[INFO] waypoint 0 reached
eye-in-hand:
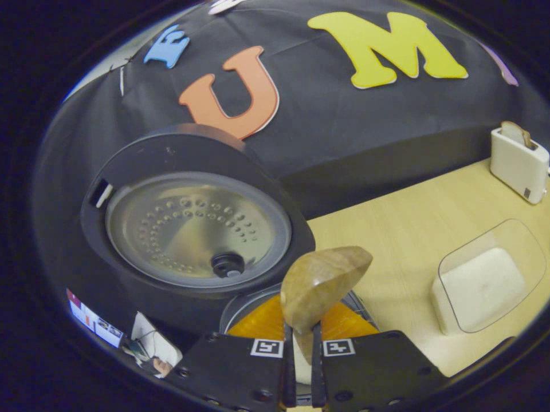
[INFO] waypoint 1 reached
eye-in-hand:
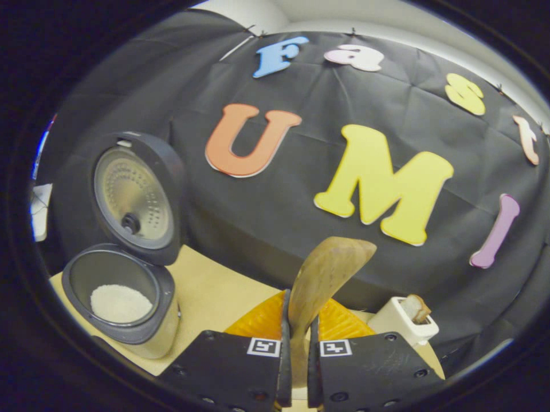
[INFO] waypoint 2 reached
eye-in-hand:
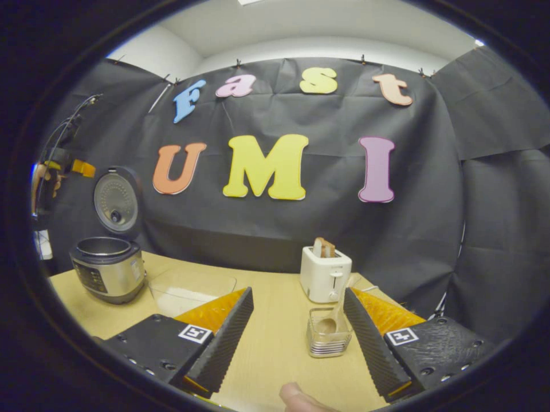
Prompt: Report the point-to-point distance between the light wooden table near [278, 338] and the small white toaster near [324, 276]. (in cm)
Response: 24 cm

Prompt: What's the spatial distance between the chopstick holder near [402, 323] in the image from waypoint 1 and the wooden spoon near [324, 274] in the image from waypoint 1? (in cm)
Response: 47 cm

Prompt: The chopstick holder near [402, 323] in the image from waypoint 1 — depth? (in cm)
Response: 31 cm

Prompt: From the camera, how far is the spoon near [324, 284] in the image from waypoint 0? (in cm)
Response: 8 cm

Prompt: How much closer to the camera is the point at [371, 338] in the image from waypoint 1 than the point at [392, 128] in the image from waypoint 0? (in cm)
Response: 32 cm

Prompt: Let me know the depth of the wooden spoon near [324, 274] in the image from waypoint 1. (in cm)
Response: 8 cm

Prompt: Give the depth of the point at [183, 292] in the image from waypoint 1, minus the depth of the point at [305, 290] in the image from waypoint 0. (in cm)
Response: 35 cm

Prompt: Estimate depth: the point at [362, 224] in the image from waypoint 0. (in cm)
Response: 47 cm

